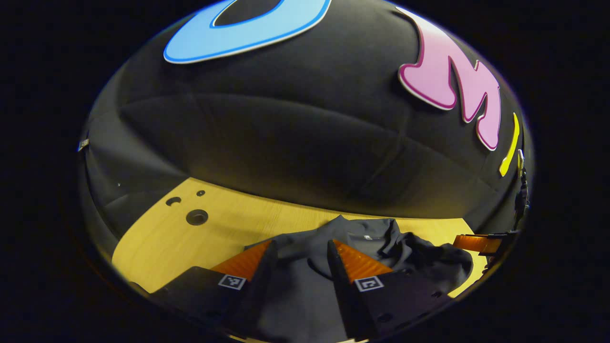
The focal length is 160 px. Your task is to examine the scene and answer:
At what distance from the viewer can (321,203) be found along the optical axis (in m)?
0.325

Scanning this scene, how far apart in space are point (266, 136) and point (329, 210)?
25.4 cm

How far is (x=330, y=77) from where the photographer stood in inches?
5.72

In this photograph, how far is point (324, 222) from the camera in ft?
1.088

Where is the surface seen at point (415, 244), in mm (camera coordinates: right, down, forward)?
(267, 191, 259)

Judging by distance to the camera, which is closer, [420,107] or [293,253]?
[420,107]

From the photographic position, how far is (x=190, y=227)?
240mm

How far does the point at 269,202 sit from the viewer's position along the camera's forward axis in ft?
1.207

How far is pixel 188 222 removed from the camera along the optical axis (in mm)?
250

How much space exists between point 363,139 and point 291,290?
10.76 inches

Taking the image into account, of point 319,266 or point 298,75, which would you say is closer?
point 298,75

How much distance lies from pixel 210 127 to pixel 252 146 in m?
0.084

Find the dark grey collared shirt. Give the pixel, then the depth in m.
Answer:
(295, 248), 0.245 m

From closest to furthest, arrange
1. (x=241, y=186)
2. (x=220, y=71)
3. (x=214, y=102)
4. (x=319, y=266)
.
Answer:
(x=220, y=71) < (x=214, y=102) < (x=319, y=266) < (x=241, y=186)

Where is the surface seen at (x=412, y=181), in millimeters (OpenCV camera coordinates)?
(209, 15, 241)

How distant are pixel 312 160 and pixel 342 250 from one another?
0.161 meters

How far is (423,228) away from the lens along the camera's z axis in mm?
316

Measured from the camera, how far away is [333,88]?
0.508 ft
